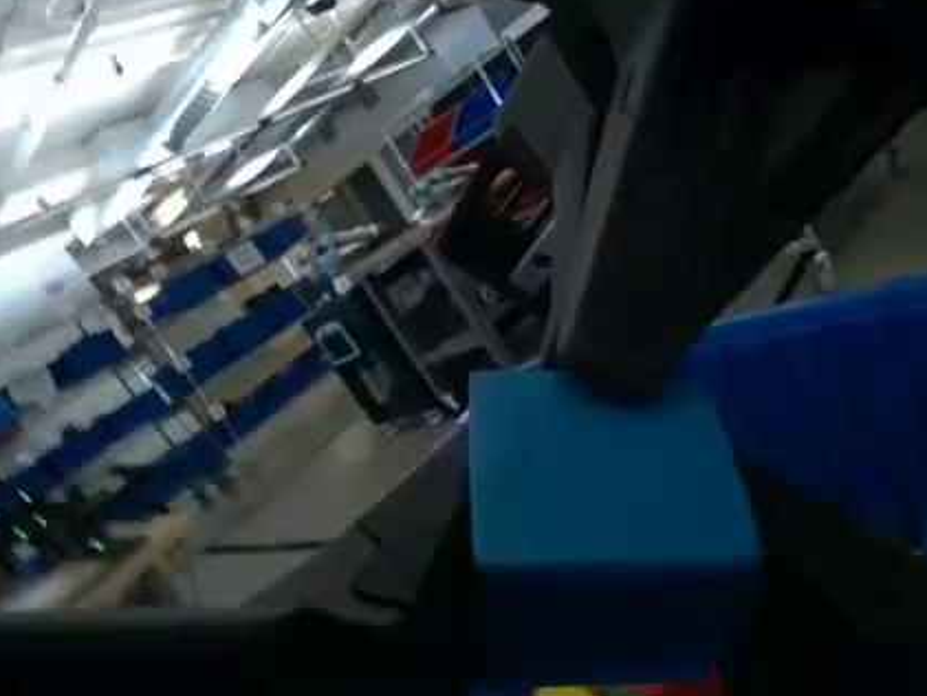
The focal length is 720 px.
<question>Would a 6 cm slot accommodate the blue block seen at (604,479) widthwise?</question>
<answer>Yes</answer>
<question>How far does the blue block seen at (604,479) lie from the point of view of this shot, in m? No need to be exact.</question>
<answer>0.08 m</answer>
